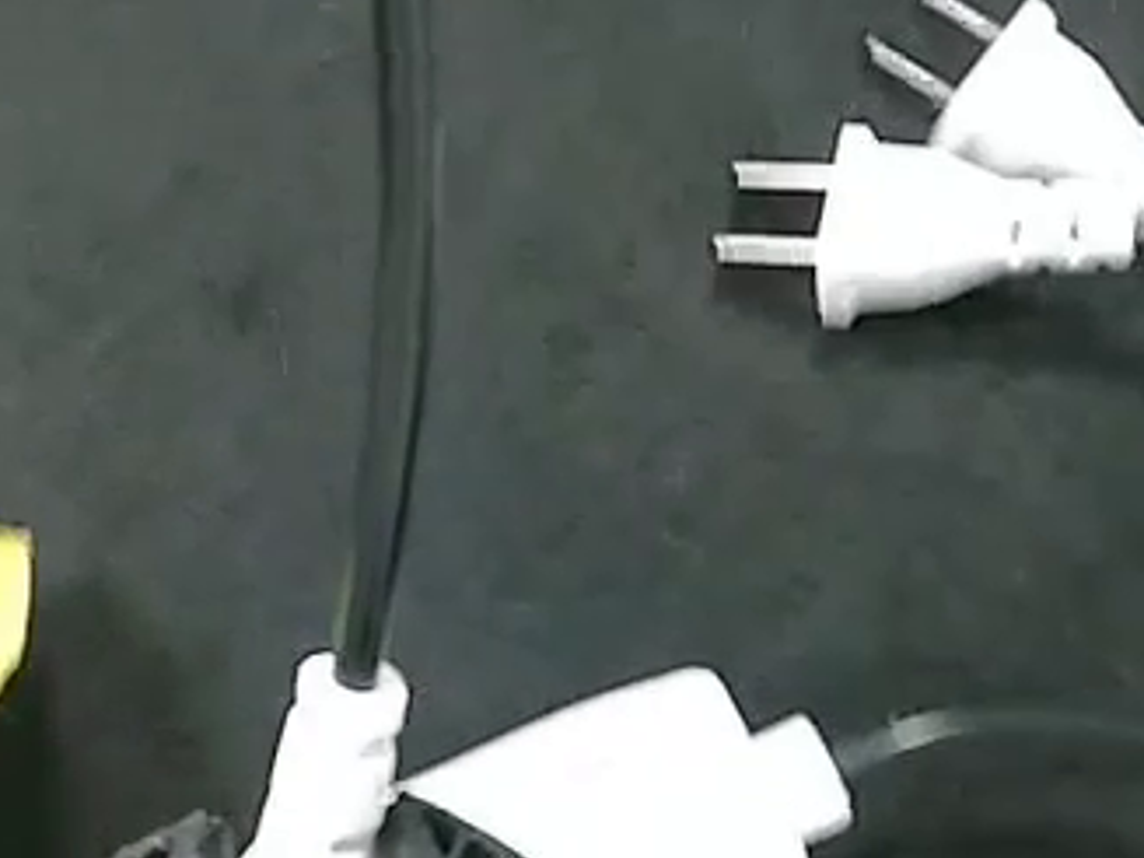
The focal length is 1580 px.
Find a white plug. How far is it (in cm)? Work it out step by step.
Pixel: (925, 229)
Opposite edges: (907, 146), (940, 304)
Span in pixels = sqrt((940 - 907)^2 + (304 - 146)^2) = 161 px
Physical span: about 2.2 cm
Depth = focal length * physical span / span in pixels = 1580 * 2.2 / 161 = 21.6 cm
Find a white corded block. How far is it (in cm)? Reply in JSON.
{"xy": [676, 817], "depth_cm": 17.7}
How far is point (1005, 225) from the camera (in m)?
0.21
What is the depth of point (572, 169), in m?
0.23
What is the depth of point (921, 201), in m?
0.21
